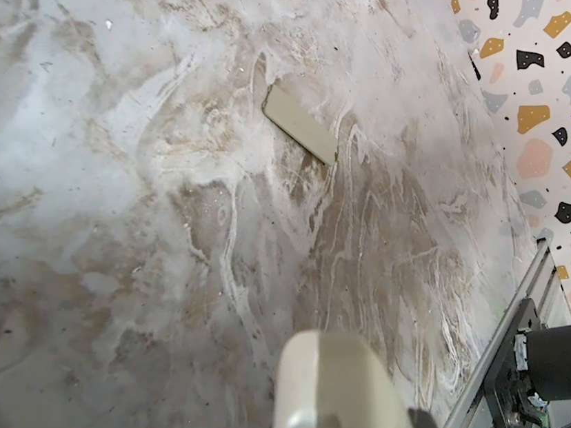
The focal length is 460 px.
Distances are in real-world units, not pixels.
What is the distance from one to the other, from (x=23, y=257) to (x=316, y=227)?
154 millimetres

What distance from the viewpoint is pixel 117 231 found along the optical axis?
7.41 inches

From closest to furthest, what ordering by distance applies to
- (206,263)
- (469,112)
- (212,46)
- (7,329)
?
(7,329) → (206,263) → (212,46) → (469,112)

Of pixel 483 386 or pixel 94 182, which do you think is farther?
pixel 483 386

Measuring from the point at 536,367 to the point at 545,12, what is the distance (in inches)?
19.66

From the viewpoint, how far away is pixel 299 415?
0.067m

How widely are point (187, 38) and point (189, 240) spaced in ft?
0.324

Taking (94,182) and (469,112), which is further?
(469,112)

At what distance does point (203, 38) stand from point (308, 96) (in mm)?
84

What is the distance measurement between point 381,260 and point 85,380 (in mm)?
203

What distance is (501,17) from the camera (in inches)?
26.67

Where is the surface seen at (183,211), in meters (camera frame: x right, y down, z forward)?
(-0.043, -0.002, 0.212)

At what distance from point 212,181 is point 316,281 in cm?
8.2

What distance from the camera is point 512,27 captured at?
2.201 ft

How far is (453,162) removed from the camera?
48.2cm

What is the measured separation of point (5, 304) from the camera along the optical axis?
0.515 feet

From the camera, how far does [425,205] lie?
397 mm

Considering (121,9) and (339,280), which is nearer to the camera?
(121,9)

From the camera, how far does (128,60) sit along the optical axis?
0.210 m

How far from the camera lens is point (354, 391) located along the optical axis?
0.223ft

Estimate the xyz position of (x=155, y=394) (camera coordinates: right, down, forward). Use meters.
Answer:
(-0.046, 0.061, 0.184)

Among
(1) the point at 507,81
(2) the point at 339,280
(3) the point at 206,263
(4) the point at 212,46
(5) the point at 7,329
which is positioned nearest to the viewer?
(5) the point at 7,329

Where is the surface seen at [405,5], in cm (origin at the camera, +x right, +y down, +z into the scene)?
(13.7, -22.1, 49.8)
